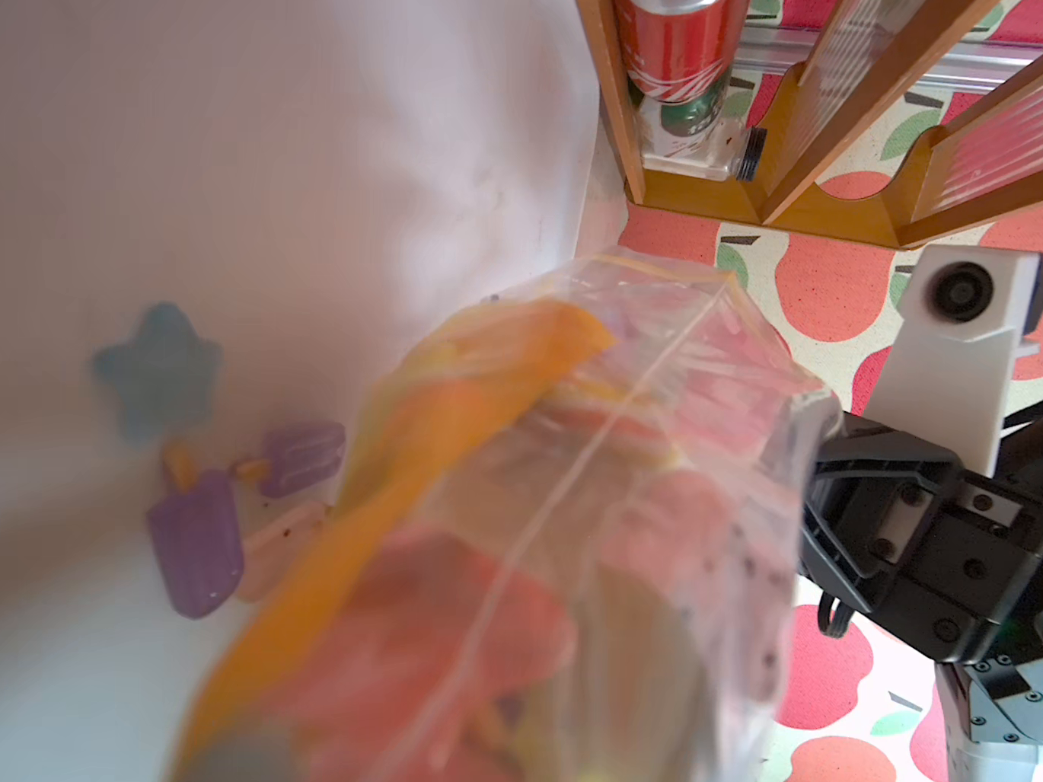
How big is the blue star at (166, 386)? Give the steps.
True size ~ 1.8 cm
Edge pixels: (127, 338), (196, 423)
Size in pixels = sqrt((196 - 127)**2 + (423 - 338)**2) = 109 px
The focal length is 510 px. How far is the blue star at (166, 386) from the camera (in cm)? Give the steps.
Depth = focal length * true size / size in pixels = 510 * 1.8 / 109 = 8.4 cm
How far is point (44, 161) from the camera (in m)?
0.062
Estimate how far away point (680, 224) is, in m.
0.674
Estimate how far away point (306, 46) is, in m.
0.095
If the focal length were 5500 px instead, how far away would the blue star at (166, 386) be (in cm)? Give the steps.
Depth = focal length * true size / size in pixels = 5500 * 1.8 / 109 = 90.8 cm
